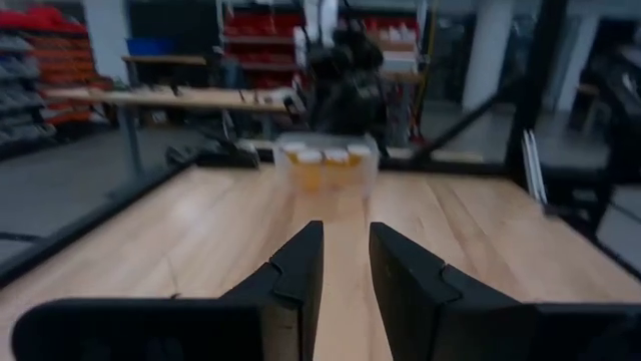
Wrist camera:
[request] At what distance from the camera does the spot at pixel (146, 34) appear?
(a) 12.53 meters (b) 7.09 meters (c) 22.14 meters (d) 4.02 meters
[reply] d
[request] Of the two, the spot at pixel (311, 154) and the spot at pixel (408, 61), which is closest to the camera?
(a) the spot at pixel (311, 154) (b) the spot at pixel (408, 61)
[reply] a
[request] Between the spot at pixel (357, 293) and the spot at pixel (178, 112), what's closest to the camera?
(a) the spot at pixel (178, 112) (b) the spot at pixel (357, 293)
[reply] b
